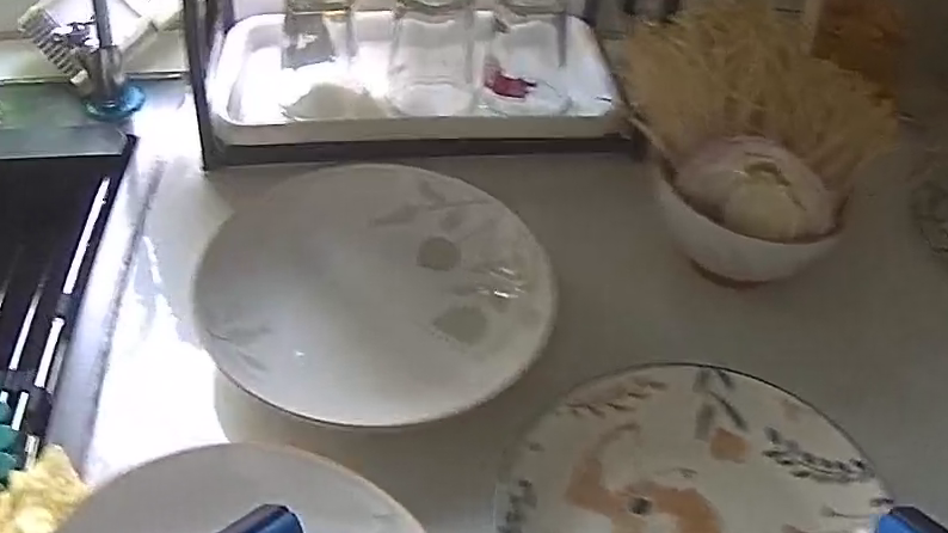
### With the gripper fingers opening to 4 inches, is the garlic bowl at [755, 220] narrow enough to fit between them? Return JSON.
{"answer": true}

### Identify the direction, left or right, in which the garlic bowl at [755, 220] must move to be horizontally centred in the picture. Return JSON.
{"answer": "left"}

